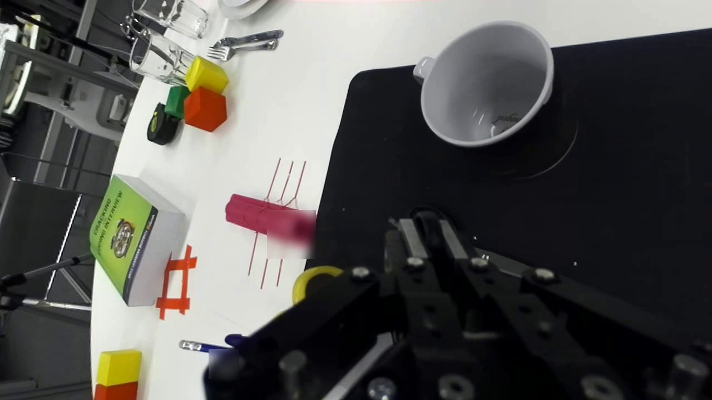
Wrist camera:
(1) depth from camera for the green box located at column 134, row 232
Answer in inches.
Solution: approximately 27.7 in
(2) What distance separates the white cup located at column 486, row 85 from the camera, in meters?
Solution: approximately 0.332 m
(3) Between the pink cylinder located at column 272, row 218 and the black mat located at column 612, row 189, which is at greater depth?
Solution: the pink cylinder
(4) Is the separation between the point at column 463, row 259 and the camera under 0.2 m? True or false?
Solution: true
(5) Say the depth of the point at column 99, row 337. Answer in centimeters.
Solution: approximately 81.4 cm
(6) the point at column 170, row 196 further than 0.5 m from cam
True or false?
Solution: true
